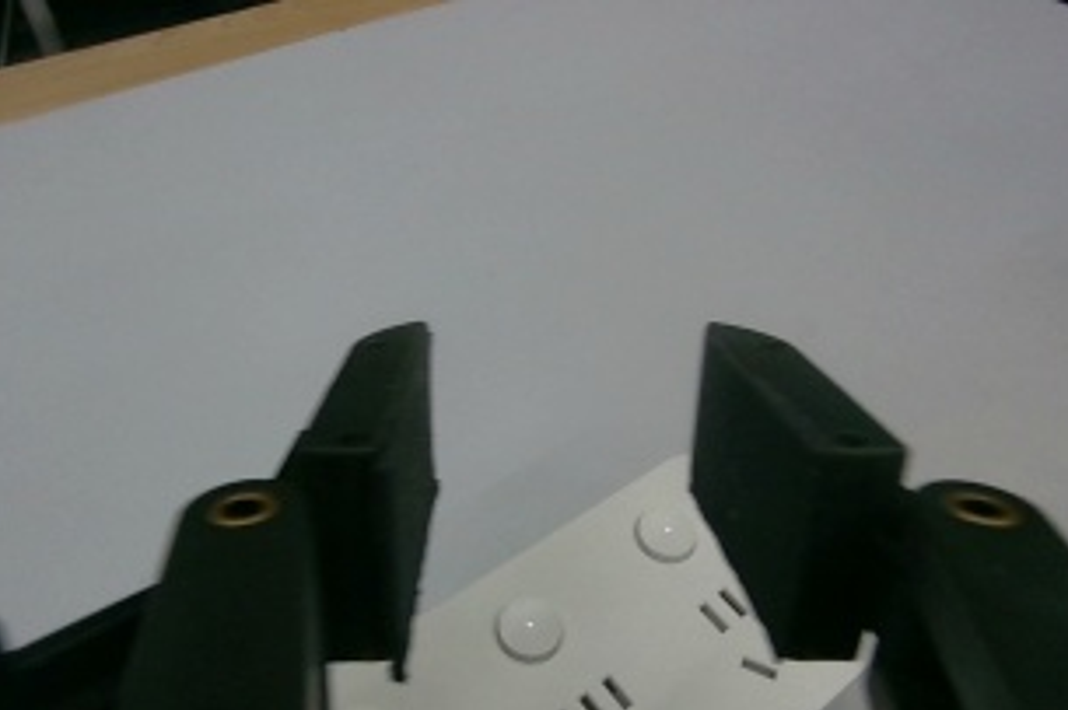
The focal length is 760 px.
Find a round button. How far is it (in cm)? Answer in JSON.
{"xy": [530, 620], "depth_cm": 16.9}
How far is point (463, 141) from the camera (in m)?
0.356
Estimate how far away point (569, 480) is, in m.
0.233
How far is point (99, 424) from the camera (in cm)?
24.2
